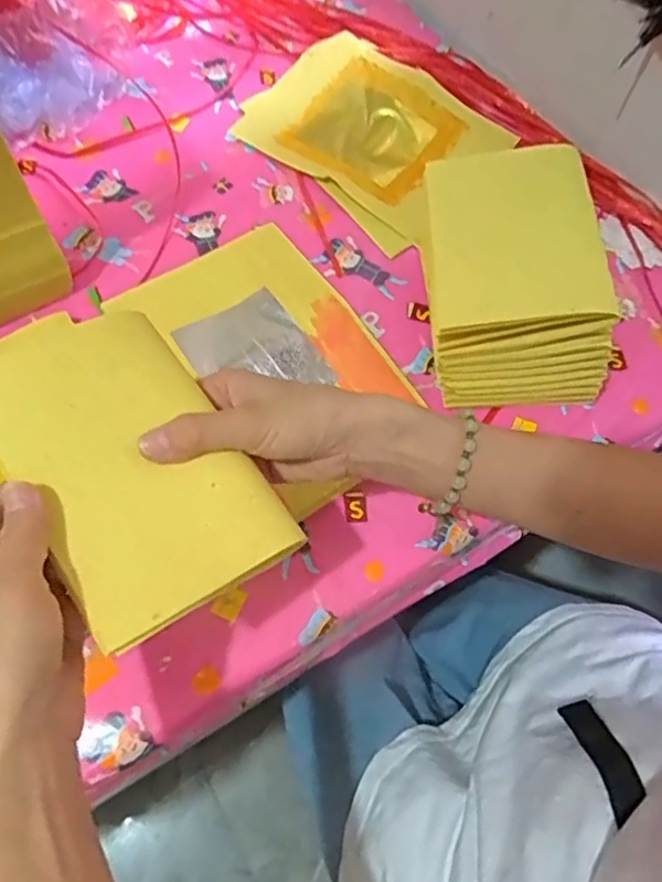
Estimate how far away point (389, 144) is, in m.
0.587
